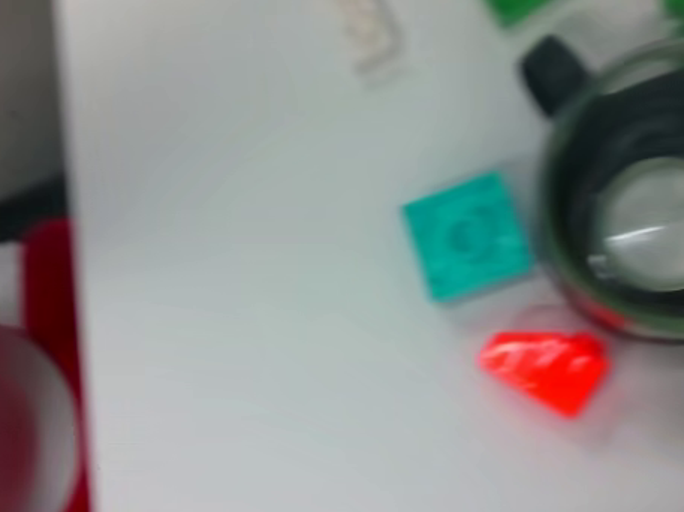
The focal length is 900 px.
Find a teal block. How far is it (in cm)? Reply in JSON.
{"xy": [467, 234], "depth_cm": 28.0}
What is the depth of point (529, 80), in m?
0.276
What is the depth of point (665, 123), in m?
0.267
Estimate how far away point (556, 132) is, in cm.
24.8
